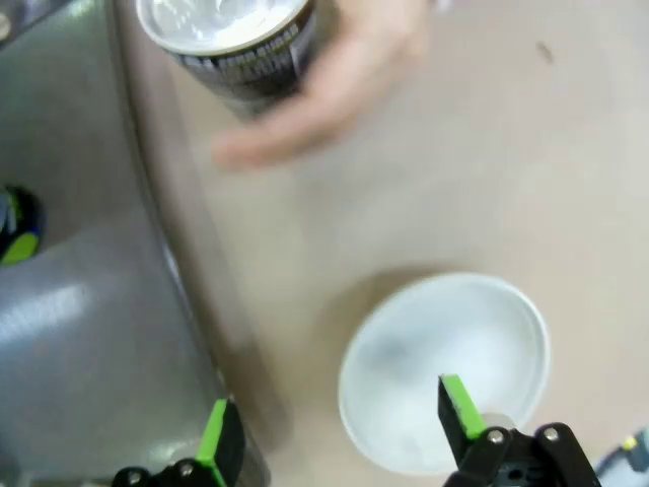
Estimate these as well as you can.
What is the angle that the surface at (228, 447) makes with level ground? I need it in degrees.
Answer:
89
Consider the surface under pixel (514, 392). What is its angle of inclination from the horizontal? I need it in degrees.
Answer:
72
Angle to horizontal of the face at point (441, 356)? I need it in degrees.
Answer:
3
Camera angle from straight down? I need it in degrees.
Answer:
8
